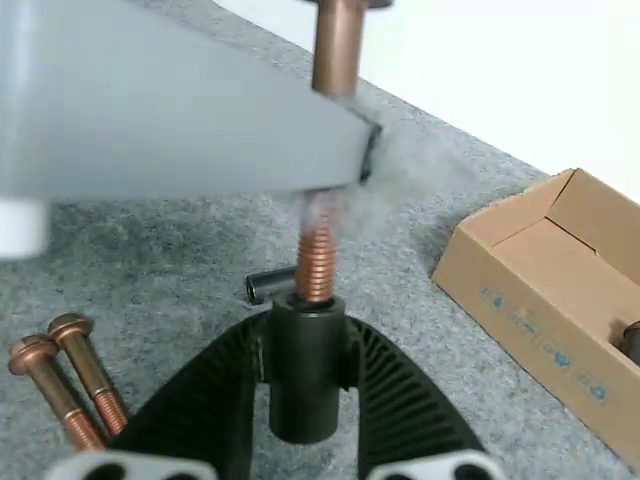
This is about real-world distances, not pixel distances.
pixel [17, 445] distance from pixel [131, 316] = 7.4 centimeters
more distant of pixel [5, 377] / pixel [131, 316] = pixel [131, 316]
pixel [580, 391] camera distance = 24.0 centimeters
3D distance between pixel [580, 391] and pixel [343, 458] = 13.2 centimeters
pixel [343, 458] vs pixel [483, 164] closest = pixel [343, 458]
